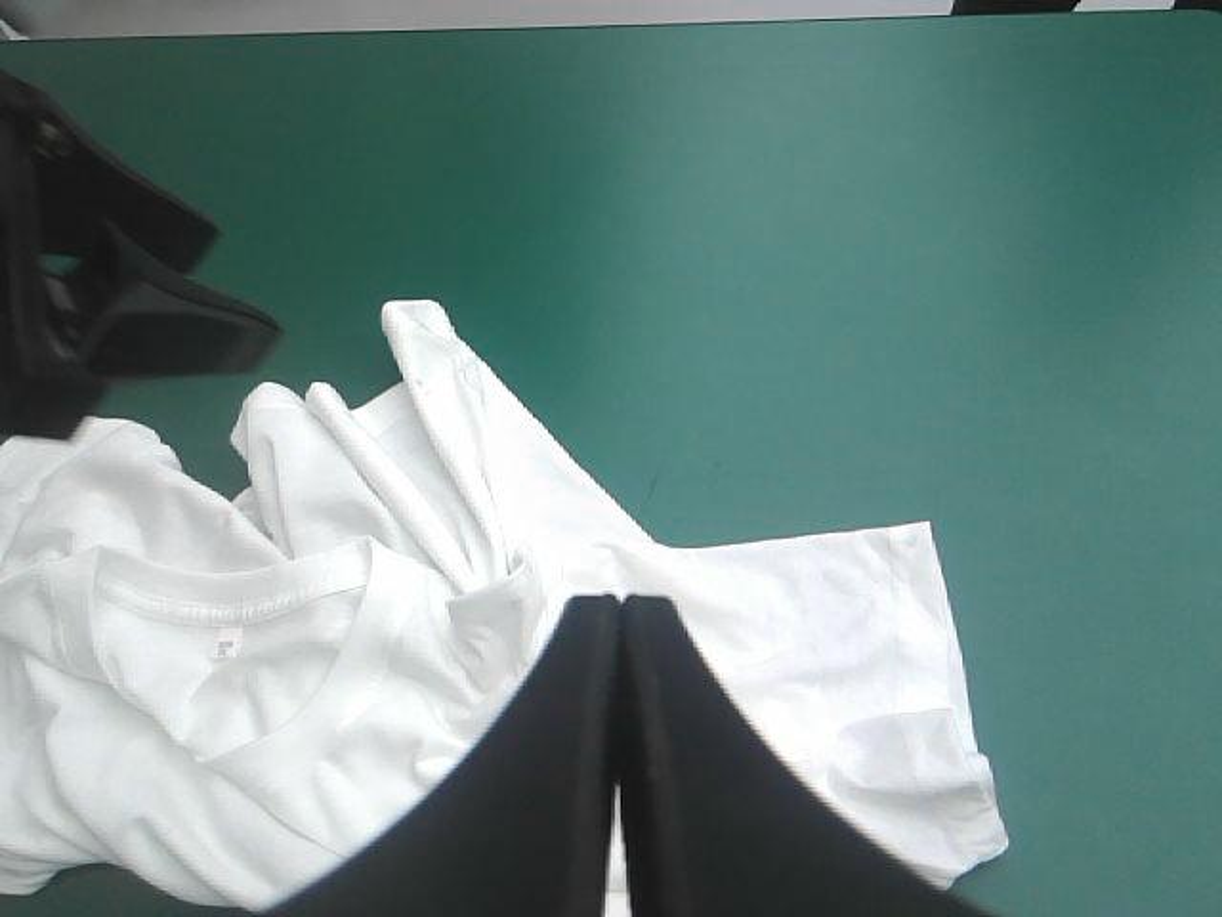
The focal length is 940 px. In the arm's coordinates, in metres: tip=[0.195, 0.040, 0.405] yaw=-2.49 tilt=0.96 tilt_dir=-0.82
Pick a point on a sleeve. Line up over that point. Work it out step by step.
Sleeve: at (860, 650)
Going straight down, the gripper lands: below the picture
Error right in the picture ≈ 0.077 m
Error up in the picture ≈ 0.115 m
Picture right, in the arm's axes = (cos(yaw), sin(yaw)) = (cos(-2.49), sin(-2.49)) = (-0.795, -0.606)
Picture up, in the arm's axes = (-sin(yaw), cos(yaw)) = (0.606, -0.795)
Move = error right × picture right + error up × picture up = 0.077 × (-0.795, -0.606) + 0.115 × (0.606, -0.795) = (0.008, -0.138) m
New position = tip + move = (0.195, 0.040) + (0.008, -0.138) = (0.203, -0.098) m
Distance to move = √(0.008² + (-0.138)²) = 0.138 m
Lined up before the move (within 0.02 m)? 0.138 ≥ 0.02, so no
